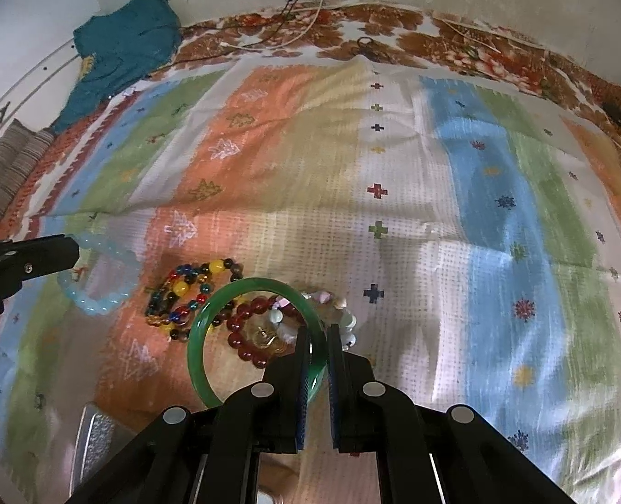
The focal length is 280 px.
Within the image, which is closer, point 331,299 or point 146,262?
point 331,299

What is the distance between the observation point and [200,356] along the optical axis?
0.415ft

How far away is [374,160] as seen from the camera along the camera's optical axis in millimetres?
291

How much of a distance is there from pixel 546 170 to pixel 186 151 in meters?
0.50

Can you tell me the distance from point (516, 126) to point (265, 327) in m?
0.47

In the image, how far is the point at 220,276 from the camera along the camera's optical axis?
9.43 inches

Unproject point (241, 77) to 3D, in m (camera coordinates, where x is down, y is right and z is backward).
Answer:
(-0.321, -0.129, -0.440)

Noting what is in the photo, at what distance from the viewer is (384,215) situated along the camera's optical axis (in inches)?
9.40

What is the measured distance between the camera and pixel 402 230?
9.15 inches

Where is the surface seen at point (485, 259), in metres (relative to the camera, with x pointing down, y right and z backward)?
(0.004, 0.153, -0.215)

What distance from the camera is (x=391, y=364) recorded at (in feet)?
0.60

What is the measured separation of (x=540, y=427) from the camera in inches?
5.43

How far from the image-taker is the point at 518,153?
0.30m

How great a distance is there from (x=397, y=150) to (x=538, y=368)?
0.27 m

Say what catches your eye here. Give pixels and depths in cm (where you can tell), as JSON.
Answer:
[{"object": "pale bead bracelet", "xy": [342, 312]}, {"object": "green bangle", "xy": [200, 334]}, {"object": "dark red bead bracelet", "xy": [238, 323]}, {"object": "striped cloth", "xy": [415, 197], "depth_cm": 26.2}, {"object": "multicolour bead bracelet", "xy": [185, 294]}]

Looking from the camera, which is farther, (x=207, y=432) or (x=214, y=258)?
(x=214, y=258)

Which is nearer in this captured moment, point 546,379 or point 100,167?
point 546,379

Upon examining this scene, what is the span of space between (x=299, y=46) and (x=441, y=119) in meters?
0.39
